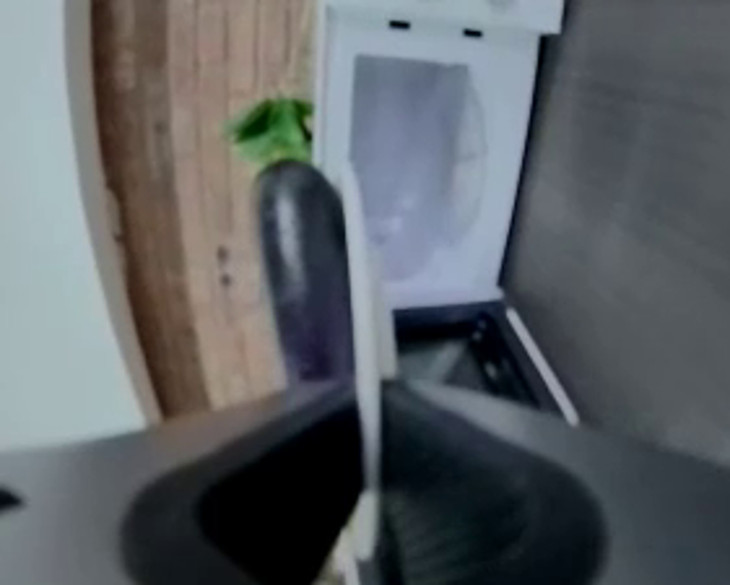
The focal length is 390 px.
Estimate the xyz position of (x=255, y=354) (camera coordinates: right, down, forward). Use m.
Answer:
(-0.274, 0.163, 0.994)

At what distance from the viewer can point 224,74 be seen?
0.616m

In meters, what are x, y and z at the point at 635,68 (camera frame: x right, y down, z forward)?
(0.225, -0.171, 0.245)

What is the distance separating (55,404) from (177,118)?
2.520ft

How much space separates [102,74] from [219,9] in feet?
0.853

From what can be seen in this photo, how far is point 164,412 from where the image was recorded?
3.514 feet

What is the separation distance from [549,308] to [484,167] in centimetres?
17.7

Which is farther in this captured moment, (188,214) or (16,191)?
(188,214)

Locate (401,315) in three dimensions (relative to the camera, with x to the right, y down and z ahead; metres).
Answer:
(0.043, 0.029, 0.472)

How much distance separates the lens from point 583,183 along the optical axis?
33.6 cm

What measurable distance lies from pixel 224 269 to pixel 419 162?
1.600ft

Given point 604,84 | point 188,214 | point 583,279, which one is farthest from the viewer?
point 188,214

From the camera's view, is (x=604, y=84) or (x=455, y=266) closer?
(x=604, y=84)

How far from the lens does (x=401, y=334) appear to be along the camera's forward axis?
463 mm

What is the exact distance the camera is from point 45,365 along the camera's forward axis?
0.774 metres

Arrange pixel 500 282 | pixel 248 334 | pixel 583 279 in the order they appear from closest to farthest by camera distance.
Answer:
pixel 583 279 → pixel 500 282 → pixel 248 334

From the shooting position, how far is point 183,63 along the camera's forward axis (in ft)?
1.945

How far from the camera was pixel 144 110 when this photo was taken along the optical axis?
62.9cm

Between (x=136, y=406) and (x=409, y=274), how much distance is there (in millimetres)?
744

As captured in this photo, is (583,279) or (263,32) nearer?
(583,279)

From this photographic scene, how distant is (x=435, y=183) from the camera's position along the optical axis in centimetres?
58.4

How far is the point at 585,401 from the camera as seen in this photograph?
0.365m
